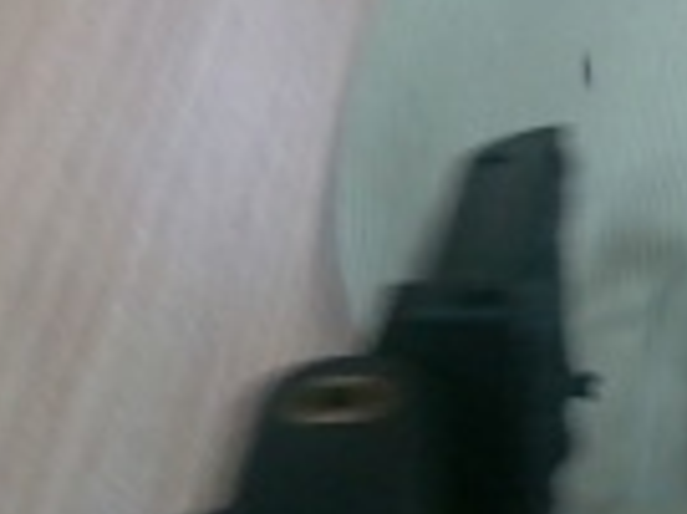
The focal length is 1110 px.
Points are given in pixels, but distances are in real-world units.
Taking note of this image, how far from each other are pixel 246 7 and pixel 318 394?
8.4 cm

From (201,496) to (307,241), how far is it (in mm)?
30

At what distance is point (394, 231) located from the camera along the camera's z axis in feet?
0.42

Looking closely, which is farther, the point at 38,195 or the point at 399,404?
the point at 38,195

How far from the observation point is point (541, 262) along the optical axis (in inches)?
3.30

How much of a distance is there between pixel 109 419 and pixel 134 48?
4.8 centimetres

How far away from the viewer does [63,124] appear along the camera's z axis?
146mm

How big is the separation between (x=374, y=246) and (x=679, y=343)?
40 mm

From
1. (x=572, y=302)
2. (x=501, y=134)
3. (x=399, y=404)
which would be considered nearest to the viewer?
(x=399, y=404)

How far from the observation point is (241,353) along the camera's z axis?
0.424 feet

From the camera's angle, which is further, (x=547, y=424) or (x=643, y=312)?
(x=643, y=312)

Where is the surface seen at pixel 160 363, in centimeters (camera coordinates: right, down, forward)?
(-1.9, 1.2, 13.1)

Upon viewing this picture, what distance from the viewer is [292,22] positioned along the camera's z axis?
0.14m

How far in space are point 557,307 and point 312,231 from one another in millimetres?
48

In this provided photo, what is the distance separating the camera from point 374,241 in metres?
0.13

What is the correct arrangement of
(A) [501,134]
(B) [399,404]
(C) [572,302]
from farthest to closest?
(A) [501,134], (C) [572,302], (B) [399,404]

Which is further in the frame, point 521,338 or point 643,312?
point 643,312

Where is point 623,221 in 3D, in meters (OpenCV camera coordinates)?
(0.029, -0.004, 0.114)

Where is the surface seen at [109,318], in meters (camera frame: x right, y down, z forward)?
(-0.025, 0.007, 0.134)

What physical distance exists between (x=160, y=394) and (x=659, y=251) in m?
0.06

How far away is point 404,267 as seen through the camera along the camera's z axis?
0.12m

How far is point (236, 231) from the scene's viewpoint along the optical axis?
0.14 metres

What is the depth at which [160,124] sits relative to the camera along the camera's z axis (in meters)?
0.14
